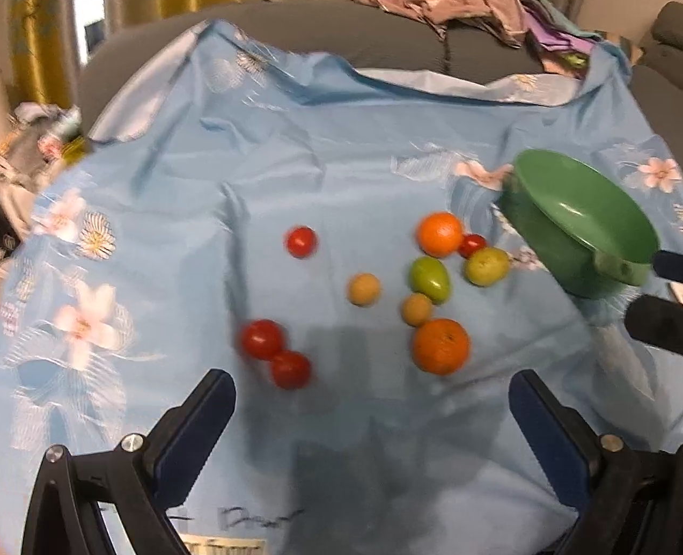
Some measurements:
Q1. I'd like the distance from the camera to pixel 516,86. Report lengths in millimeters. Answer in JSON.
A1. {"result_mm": 543}

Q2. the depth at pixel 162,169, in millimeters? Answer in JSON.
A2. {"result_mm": 381}

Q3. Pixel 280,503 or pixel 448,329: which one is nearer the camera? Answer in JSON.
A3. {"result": "pixel 280,503"}

